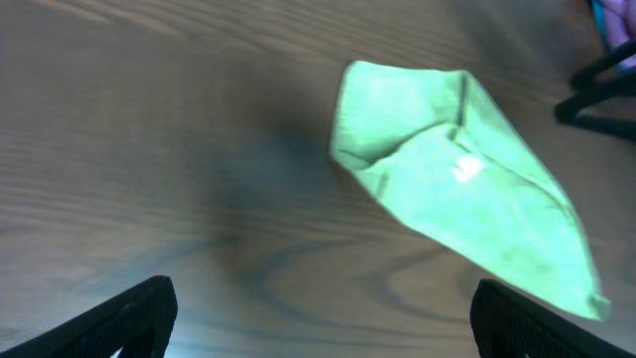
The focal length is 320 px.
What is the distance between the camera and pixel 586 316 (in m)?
0.349

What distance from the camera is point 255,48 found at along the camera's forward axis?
31.3 centimetres

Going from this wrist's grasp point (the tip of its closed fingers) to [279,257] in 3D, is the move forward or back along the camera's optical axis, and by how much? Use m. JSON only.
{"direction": "forward", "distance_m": 0.173}

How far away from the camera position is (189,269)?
24.5cm

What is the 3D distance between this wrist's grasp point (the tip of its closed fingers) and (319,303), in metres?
0.187

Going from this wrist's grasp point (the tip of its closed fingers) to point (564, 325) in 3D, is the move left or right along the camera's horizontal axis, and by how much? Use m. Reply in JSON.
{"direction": "right", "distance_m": 0.051}

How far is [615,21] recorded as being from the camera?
0.492 m

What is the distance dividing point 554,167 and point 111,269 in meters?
0.479

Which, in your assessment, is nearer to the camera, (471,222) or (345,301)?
(345,301)

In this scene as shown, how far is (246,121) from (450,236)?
22.7 cm

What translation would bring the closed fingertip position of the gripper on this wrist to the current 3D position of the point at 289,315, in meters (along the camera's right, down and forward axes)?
(-0.024, 0.076, 0.164)

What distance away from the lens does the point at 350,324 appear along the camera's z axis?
0.272 m

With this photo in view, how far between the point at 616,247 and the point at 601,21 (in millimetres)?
360

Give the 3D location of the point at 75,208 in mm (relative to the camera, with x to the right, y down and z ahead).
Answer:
(-179, 21, 233)

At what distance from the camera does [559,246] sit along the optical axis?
365 millimetres

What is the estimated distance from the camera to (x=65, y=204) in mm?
231

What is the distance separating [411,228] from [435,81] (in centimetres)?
17.8

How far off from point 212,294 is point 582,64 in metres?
0.584

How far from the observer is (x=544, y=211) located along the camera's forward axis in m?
0.372

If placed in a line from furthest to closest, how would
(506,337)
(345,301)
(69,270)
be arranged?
(345,301)
(69,270)
(506,337)

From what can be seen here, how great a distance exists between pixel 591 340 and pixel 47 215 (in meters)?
0.296

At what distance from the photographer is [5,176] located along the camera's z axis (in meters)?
0.225

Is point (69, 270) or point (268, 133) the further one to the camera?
point (268, 133)

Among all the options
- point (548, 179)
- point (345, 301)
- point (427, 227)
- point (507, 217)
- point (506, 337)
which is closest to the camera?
point (506, 337)

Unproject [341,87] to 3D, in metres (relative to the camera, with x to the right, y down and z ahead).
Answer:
(0.022, -0.095, 0.331)

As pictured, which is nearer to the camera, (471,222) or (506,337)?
(506,337)

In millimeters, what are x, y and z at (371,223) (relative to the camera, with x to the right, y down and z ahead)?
(47, 40, 302)
